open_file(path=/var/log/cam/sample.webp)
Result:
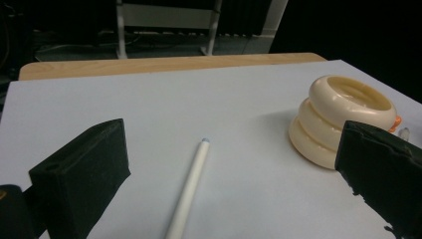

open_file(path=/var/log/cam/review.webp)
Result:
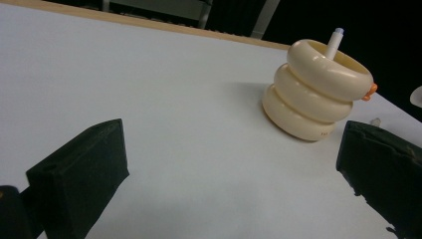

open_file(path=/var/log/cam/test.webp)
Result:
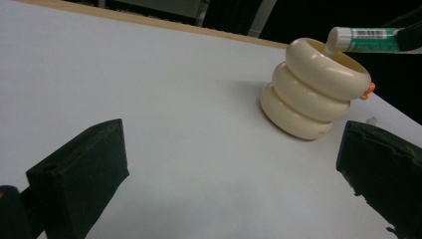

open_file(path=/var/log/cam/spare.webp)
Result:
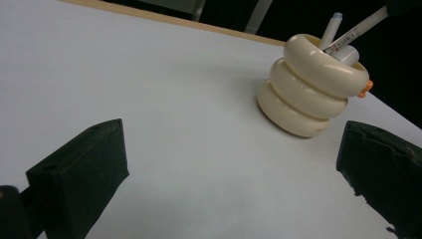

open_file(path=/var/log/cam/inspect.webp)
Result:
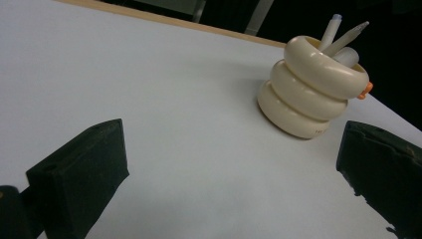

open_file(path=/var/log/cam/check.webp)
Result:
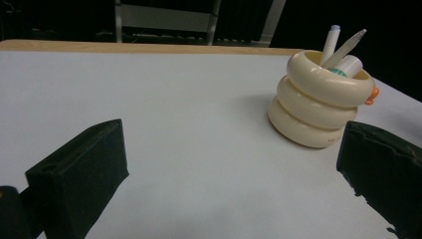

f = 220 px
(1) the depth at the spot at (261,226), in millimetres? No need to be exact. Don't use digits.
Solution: One hundred eighty-three millimetres
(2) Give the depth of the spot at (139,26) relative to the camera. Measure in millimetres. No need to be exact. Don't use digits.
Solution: One thousand six hundred seventy millimetres
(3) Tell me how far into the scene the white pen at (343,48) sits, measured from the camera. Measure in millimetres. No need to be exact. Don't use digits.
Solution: Two hundred fifty-seven millimetres
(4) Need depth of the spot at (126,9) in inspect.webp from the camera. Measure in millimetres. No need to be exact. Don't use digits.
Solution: Four hundred thirteen millimetres
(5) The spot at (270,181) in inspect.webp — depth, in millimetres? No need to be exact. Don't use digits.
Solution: Two hundred two millimetres
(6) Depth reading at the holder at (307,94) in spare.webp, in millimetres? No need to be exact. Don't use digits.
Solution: Two hundred thirty-six millimetres
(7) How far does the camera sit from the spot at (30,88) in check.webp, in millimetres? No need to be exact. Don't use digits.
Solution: Two hundred fifty-nine millimetres
